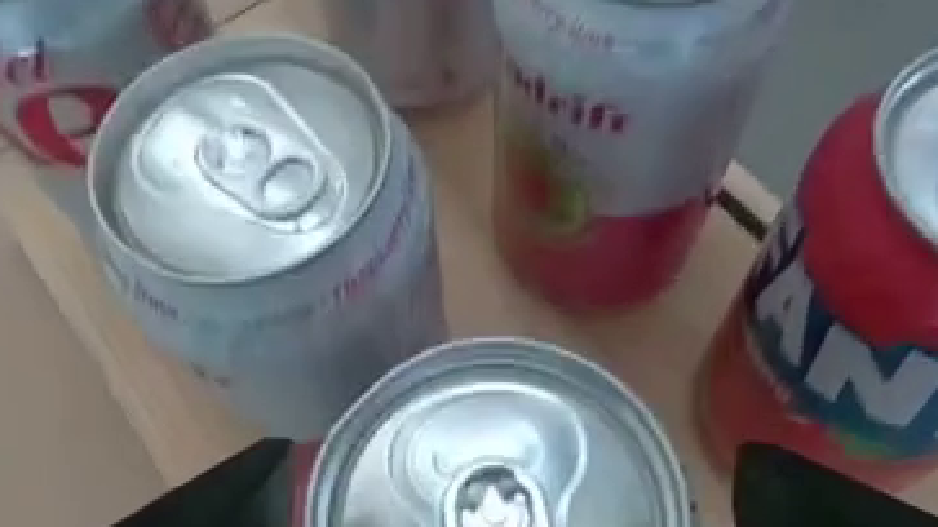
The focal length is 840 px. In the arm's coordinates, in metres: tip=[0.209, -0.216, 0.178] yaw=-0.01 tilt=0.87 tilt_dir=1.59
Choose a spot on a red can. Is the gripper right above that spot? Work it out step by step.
Red can: pixel (497, 525)
Where the gripper would land: (521, 508)
Gap right in the picture: about -0.004 m
Gap up in the picture: about -0.002 m
Picture right, in the arm's axes = (cos(yaw), sin(yaw)) = (cos(-0.01), sin(-0.01)) = (1.000, -0.010)
Picture up, in the arm's axes = (-sin(yaw), cos(yaw)) = (0.010, 1.000)
Move = gap right * picture right + gap up * picture up = -0.004 * (1.000, -0.010) + (-0.002) * (0.010, 1.000) = (-0.004, -0.002) m
Goal = tip + move = (0.209, -0.216) + (-0.004, -0.002) = (0.205, -0.218) m
Length of the move = sqrt((-0.004)^2 + (-0.002)^2) = 0.004 m
Lined up (within 0.02 m)? 0.004 < 0.02, so yes
